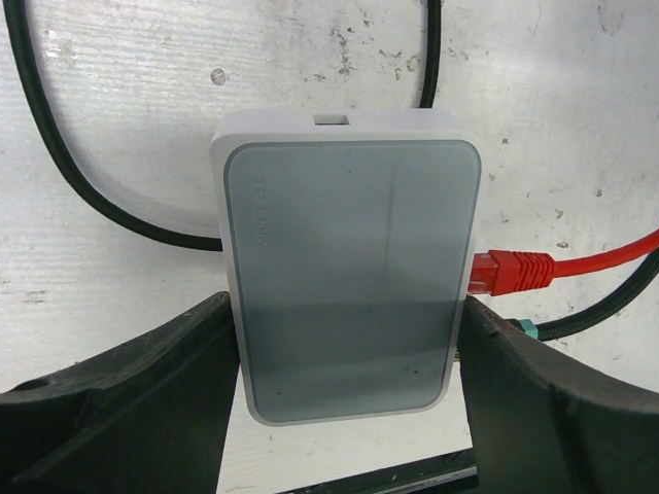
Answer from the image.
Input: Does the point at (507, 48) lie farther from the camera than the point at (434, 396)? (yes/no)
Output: yes
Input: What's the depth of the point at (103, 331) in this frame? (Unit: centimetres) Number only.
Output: 22
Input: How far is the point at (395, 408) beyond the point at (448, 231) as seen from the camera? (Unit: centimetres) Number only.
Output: 3
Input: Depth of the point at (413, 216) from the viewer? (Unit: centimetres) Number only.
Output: 12
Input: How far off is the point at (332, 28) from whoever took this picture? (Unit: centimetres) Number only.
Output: 22
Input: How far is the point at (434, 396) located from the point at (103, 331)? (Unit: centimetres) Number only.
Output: 16
